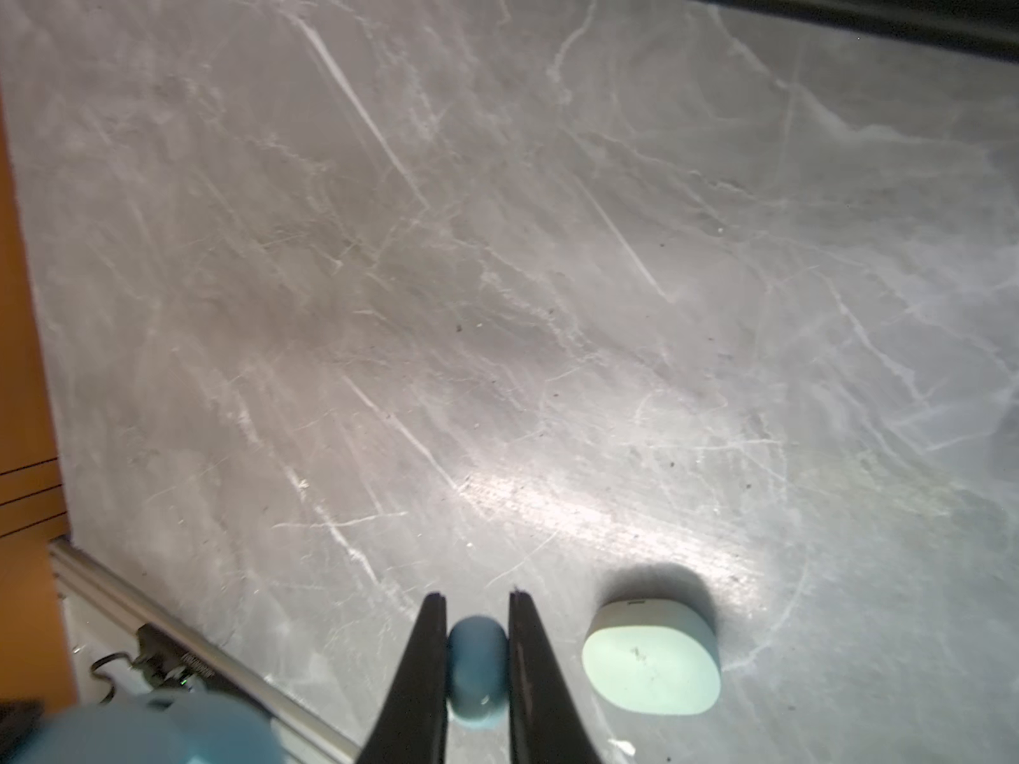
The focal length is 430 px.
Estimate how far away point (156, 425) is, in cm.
38.8
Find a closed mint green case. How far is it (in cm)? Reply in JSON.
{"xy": [653, 661], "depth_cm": 18.8}
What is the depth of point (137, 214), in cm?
34.7
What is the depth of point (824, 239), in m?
0.158
